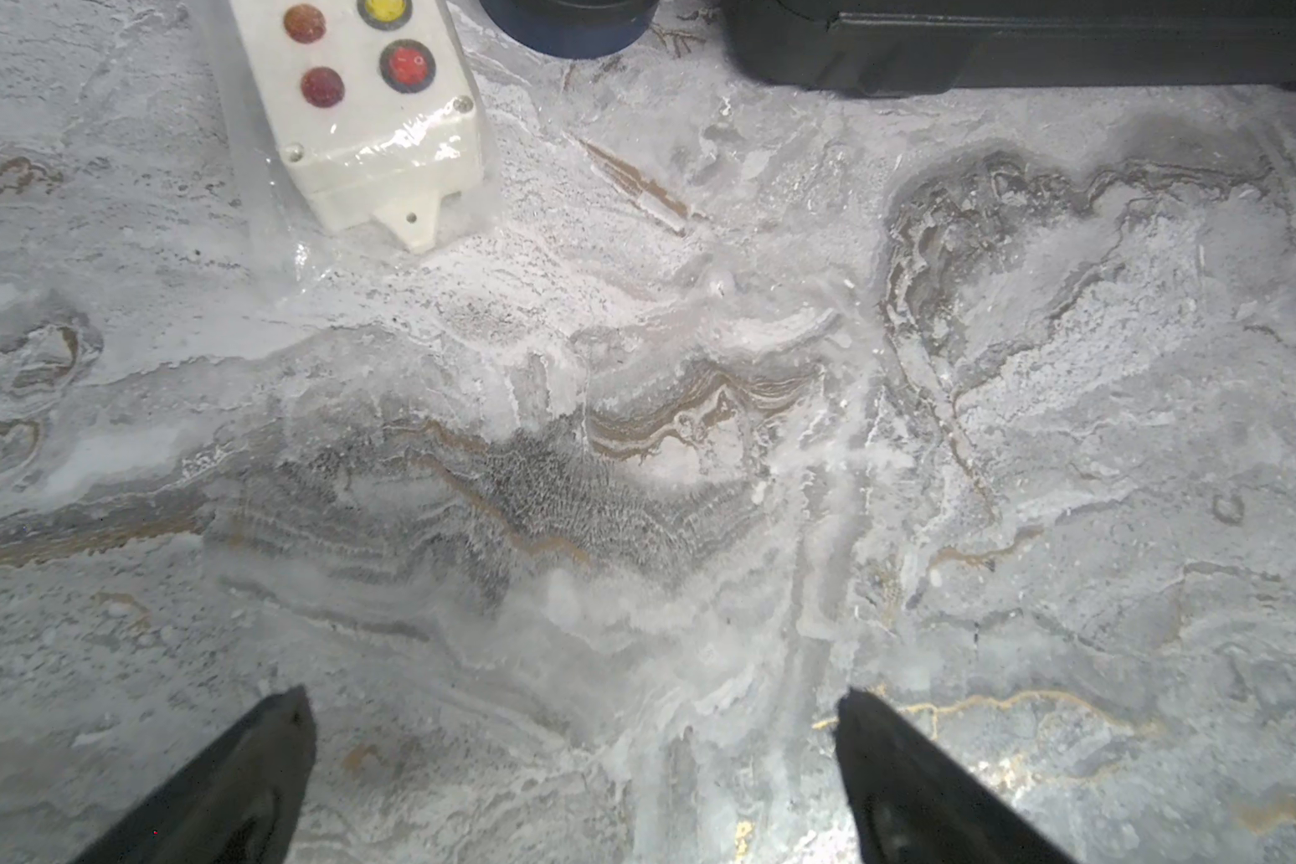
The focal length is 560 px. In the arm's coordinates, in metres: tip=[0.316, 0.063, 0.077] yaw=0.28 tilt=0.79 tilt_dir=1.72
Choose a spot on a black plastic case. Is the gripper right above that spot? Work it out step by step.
Black plastic case: at (851, 12)
Going straight down, the gripper lands at: (545, 676)
Error right in the image ≈ 0.097 m
Error up in the image ≈ 0.192 m
Image right, in the arm's axes = (cos(yaw), sin(yaw)) = (cos(0.28), sin(0.28)) = (0.961, 0.276)
Image up, in the arm's axes = (-sin(yaw), cos(yaw)) = (-0.276, 0.961)
Move = error right × image right + error up × image up = 0.097 × (0.961, 0.276) + 0.192 × (-0.276, 0.961) = (0.040, 0.211) m
Target = tip + move = (0.316, 0.063) + (0.040, 0.211) = (0.356, 0.274) m
Distance to move = √(0.040² + 0.211²) = 0.215 m
Lined up (within 0.02 m)? 0.215 ≥ 0.02, so no
